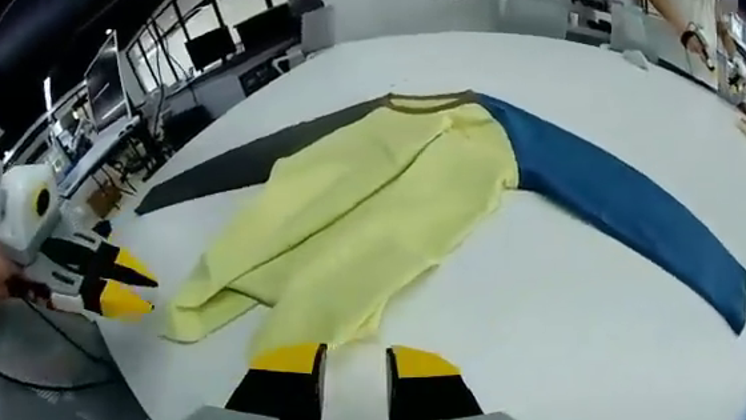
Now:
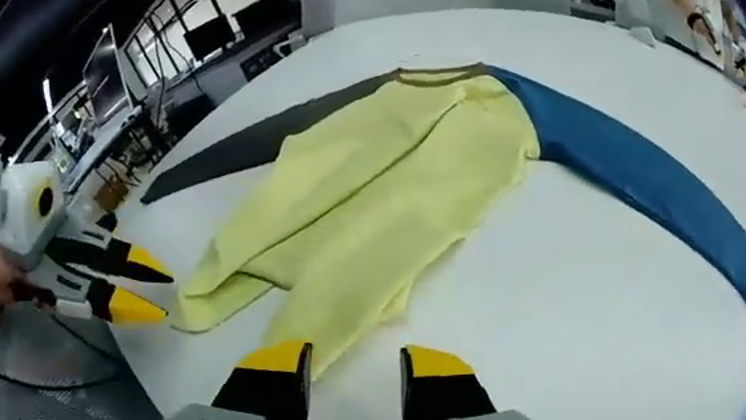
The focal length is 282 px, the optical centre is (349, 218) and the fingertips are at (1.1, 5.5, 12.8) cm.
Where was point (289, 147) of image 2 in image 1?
[280, 169]
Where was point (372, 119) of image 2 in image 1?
[360, 144]
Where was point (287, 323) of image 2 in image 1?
[268, 337]
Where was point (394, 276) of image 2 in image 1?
[370, 297]
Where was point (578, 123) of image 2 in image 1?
[560, 152]
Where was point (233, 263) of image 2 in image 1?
[222, 279]
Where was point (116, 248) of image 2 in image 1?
[106, 251]
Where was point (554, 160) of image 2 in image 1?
[532, 189]
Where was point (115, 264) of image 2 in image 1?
[104, 266]
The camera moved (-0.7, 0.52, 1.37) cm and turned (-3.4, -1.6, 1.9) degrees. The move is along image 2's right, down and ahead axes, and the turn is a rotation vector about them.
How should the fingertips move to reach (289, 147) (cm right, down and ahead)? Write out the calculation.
In image 1: (280, 169)
Lens distortion: small
Corrected for the turn = (280, 169) rotated by (3.4, 1.6, -1.9) degrees = (286, 154)
Shift in y = 154 − 147 = 7 px, too small to triangulate
Depth ≈ 29.9 cm
Right of the camera ≈ -6.6 cm
Down from the camera ≈ -7.8 cm
From the fingertips = (right, down, depth) − fingertips = (-6.6, -7.8, 29.9) − (1.1, 5.5, 12.8) = (-7.7, -13.3, 17.1) cm
Is that point where the fingertips would close? no
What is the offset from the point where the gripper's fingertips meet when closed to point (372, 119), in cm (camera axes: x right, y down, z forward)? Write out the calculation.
In image 1: (360, 144)
Lens distortion: small
Corrected for the turn = (360, 144) rotated by (3.4, 1.6, -1.9) degrees = (365, 125)
Shift in x = 365 − 372 = -7 px, too small to triangulate
Depth ≈ 30.1 cm
Right of the camera ≈ 2.6 cm
Down from the camera ≈ -11.1 cm
From the fingertips = (right, down, depth) − fingertips = (2.6, -11.1, 30.1) − (1.1, 5.5, 12.8) = (1.5, -16.6, 17.3) cm
Is that point where the fingertips would close? no
